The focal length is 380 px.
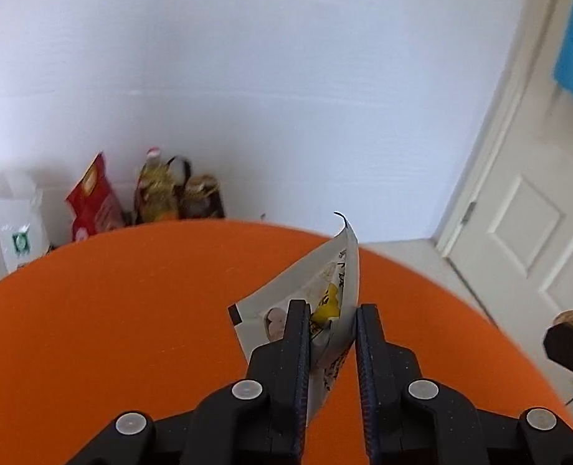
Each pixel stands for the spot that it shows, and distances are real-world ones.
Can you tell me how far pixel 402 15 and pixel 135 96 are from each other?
2.377ft

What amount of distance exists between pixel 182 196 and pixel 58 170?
0.39 meters

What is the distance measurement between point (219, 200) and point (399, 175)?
1.981 ft

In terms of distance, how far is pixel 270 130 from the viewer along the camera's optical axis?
1.03m

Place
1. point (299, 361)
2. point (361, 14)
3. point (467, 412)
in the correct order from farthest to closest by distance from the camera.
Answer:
point (361, 14)
point (299, 361)
point (467, 412)

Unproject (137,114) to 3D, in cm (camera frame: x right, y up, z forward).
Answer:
(-39.0, 29.5, 91.9)

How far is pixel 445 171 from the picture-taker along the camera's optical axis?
1.28 m

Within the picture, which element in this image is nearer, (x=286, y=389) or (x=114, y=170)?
(x=286, y=389)

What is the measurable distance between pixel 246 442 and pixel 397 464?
3.0 cm

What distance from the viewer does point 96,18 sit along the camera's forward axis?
2.387 feet

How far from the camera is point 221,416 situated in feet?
0.23

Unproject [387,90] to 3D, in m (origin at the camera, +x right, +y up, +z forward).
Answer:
(0.284, 0.402, 1.020)

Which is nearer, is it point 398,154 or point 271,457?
point 271,457

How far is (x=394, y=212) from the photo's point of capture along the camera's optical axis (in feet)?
4.46

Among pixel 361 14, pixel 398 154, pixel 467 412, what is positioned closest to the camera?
pixel 467 412

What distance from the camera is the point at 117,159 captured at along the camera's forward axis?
0.99 meters

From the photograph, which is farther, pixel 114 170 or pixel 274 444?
pixel 114 170

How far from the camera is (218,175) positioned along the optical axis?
3.599 ft

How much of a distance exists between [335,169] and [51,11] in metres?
0.93

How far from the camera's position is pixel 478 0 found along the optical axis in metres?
0.86

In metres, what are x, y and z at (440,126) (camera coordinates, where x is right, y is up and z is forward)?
(0.490, 0.338, 1.140)

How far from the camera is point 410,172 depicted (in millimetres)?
1248

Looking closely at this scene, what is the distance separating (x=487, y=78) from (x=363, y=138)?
0.47m
